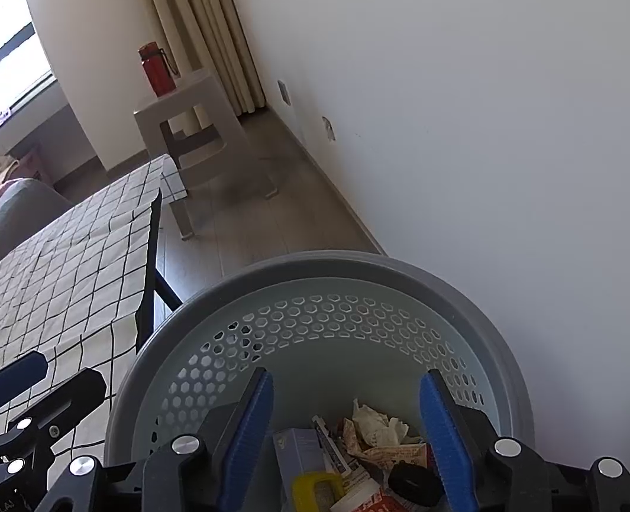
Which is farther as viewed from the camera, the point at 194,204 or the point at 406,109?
the point at 194,204

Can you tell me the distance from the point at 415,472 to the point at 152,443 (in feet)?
0.805

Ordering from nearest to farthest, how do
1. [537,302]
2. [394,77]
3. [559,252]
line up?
[559,252] → [537,302] → [394,77]

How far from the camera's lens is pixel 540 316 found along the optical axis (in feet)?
1.041

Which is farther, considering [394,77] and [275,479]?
[394,77]

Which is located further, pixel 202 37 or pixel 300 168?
pixel 202 37

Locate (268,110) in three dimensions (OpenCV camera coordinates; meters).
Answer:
(-0.264, -0.805, 1.885)

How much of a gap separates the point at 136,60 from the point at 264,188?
122.8cm

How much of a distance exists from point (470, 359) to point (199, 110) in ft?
6.106

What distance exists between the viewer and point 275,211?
1.156m

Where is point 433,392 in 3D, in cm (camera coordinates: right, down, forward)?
(3.4, 3.9, 9.6)

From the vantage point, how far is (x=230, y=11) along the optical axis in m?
1.489

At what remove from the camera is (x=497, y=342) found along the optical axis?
18.0 cm

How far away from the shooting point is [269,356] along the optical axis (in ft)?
1.049

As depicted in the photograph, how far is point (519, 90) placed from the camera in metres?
0.232

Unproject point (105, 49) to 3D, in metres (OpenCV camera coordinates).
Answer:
(-1.153, -1.136, 1.496)

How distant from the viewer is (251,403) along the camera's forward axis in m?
0.093

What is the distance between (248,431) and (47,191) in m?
1.484

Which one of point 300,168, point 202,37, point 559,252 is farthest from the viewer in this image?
point 202,37

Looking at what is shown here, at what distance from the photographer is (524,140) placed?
25.2 cm

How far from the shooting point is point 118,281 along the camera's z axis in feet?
1.182

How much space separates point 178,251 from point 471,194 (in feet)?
3.337

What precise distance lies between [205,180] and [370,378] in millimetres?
983
